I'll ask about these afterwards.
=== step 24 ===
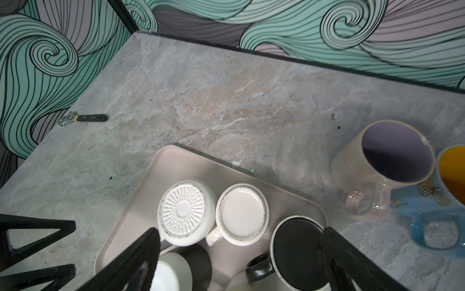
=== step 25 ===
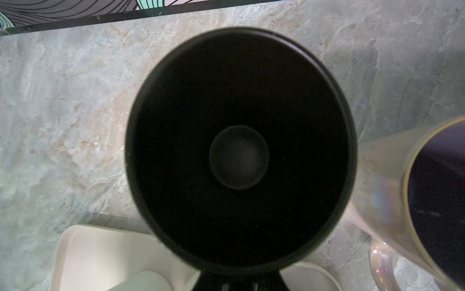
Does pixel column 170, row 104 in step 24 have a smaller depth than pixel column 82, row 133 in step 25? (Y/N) N
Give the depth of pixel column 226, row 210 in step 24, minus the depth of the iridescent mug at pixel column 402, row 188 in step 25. 16.6 cm
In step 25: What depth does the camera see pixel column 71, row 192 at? 26.3 cm
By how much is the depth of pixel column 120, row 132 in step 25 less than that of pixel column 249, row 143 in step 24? 11.5 cm
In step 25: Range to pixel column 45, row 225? 26.3 cm
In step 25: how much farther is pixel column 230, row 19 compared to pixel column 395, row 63 5.5 cm
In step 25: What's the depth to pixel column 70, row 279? 23.6 cm
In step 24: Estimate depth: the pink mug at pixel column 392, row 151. 26.9 cm
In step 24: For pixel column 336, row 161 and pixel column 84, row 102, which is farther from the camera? pixel column 84, row 102
